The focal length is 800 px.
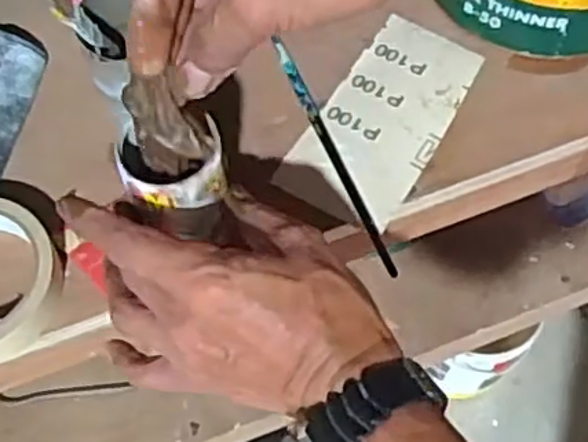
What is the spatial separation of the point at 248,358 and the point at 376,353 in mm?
57

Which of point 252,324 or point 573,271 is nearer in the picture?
point 252,324

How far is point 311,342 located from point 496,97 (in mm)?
255

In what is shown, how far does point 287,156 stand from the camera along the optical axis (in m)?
0.496

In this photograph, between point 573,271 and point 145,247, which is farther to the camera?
point 573,271

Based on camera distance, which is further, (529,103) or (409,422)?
(529,103)

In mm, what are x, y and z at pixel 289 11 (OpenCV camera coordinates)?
(-2, -77, 299)

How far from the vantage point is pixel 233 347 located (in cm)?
35.6

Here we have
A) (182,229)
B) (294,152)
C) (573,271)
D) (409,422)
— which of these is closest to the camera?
(409,422)

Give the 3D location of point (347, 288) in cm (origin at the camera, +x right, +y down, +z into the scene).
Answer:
(2.4, 3.0, 35.9)

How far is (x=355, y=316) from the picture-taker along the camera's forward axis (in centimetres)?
35.2

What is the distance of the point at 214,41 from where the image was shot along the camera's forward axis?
0.321 meters

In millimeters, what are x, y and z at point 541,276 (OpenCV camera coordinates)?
(261, 58, 849)

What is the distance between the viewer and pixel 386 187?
0.483 meters

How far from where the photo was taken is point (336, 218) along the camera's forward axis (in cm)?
47.7

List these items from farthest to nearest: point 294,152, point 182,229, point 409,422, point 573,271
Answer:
point 573,271 > point 294,152 > point 182,229 > point 409,422

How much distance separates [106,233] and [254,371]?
91mm

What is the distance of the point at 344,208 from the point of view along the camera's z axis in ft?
1.567

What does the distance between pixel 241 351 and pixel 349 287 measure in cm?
5.6

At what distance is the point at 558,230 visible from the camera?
0.853 metres

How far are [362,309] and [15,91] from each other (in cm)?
28.2

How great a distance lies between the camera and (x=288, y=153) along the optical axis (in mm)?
497

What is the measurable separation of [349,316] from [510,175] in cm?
20.7
